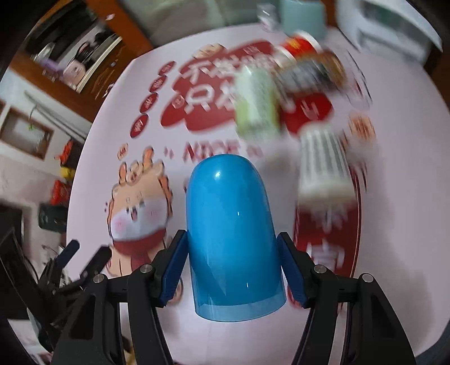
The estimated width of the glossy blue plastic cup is 0.057 meters.
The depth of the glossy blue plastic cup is 0.090 meters.
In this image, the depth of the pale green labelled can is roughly 0.185 meters.
